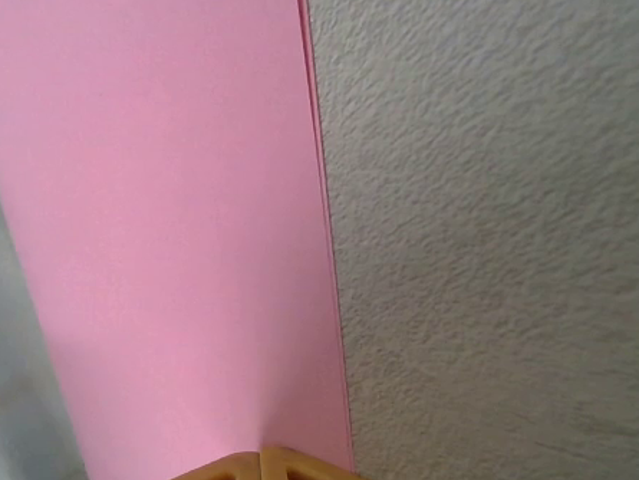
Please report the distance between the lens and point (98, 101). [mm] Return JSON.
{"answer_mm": 91}

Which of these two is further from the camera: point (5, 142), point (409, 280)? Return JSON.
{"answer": "point (5, 142)"}

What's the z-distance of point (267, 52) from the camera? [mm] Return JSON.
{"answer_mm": 65}

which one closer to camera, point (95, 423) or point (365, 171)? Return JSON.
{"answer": "point (365, 171)"}

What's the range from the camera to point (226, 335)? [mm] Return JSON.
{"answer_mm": 87}

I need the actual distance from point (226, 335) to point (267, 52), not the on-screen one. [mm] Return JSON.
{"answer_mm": 43}

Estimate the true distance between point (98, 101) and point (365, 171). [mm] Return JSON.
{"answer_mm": 53}

